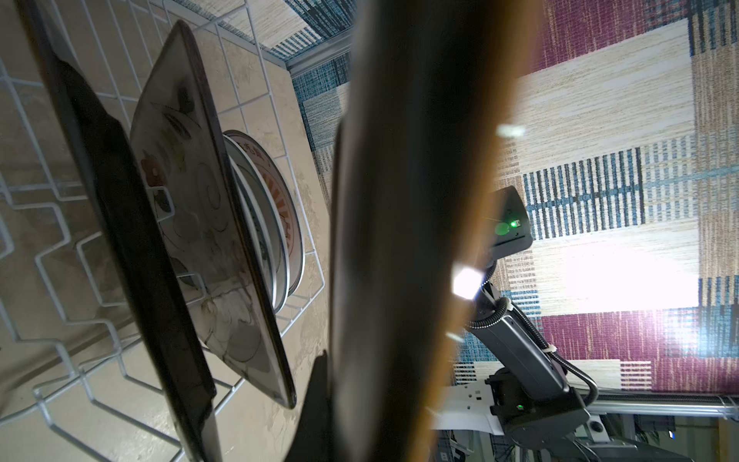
- Tell me the depth offset from the spot at pixel (x=477, y=303) to the spot at pixel (x=591, y=159). Measure in centimetres. Tell me briefly.
- Around 24.4 cm deeper.
- In this picture, how far from the camera is the spot at pixel (x=318, y=345) (centimetres)? Tell me briefly.
- 57.6 cm, roughly.
- What distance separates the spot at pixel (x=554, y=203) from the camera (centimetres)? Tell me briefly.
- Around 61.5 cm.
- Give me the range from the camera to the spot at pixel (x=564, y=144). Measure in centimetres. Tell me briefly.
- 58.2 cm from the camera.
- Give me the range from the camera to the spot at pixel (x=548, y=89). Measure in centimetres. Answer in a sentence.
- It's roughly 56.8 cm from the lens.
- How much distance separates the camera from the spot at pixel (x=599, y=228) (centimetres)? Tell me briefly.
- Depth: 59.9 cm.
